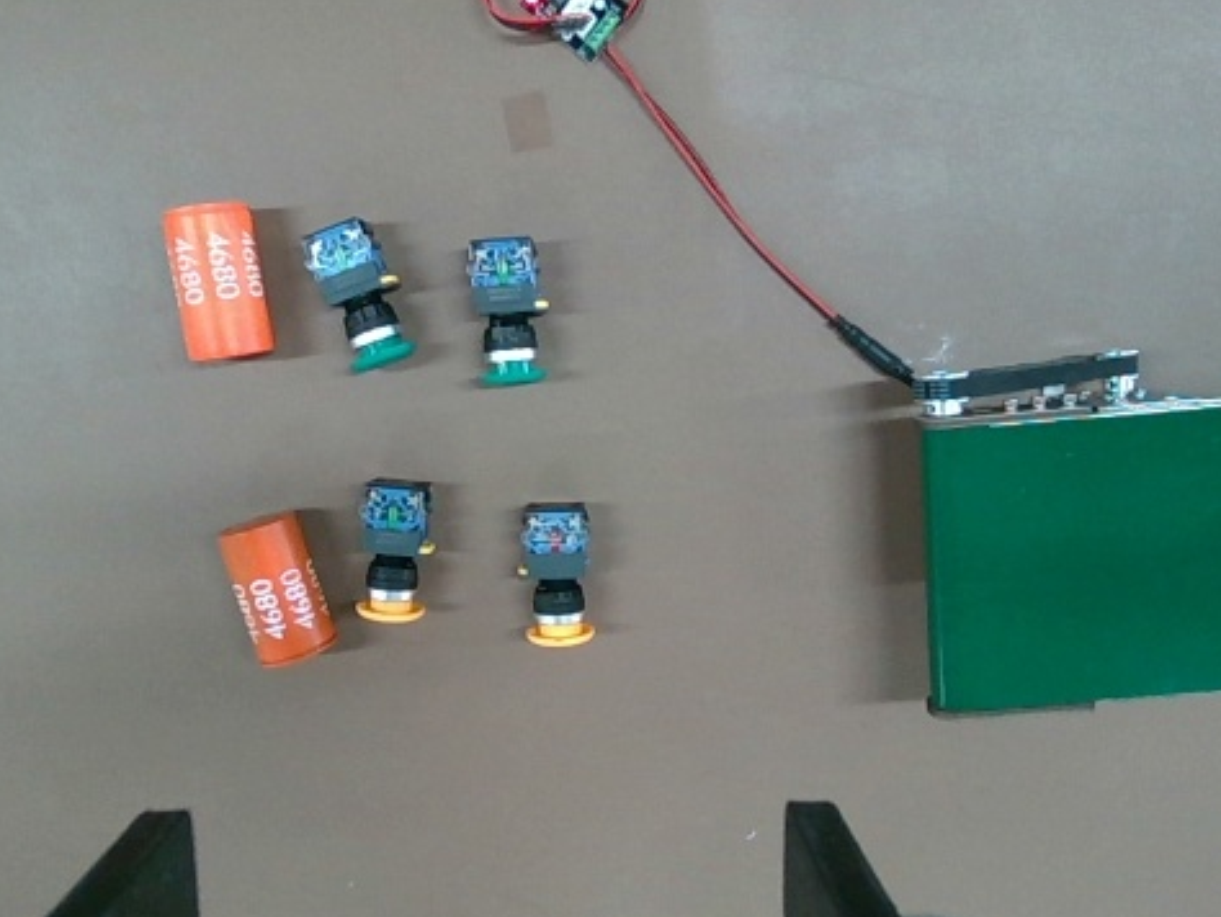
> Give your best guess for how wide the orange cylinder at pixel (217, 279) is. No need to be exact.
About 4 centimetres
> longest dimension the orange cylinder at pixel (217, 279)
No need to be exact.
About 8 centimetres
